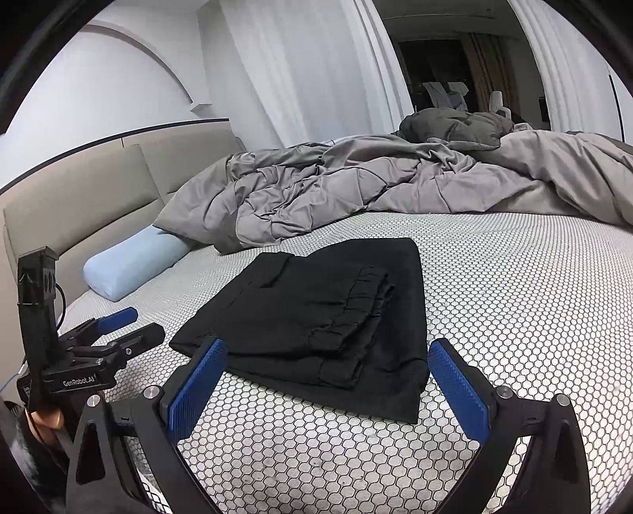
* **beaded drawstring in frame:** no
* **farther one between point (x=492, y=310) and the light blue pillow at (x=135, y=261):** the light blue pillow at (x=135, y=261)
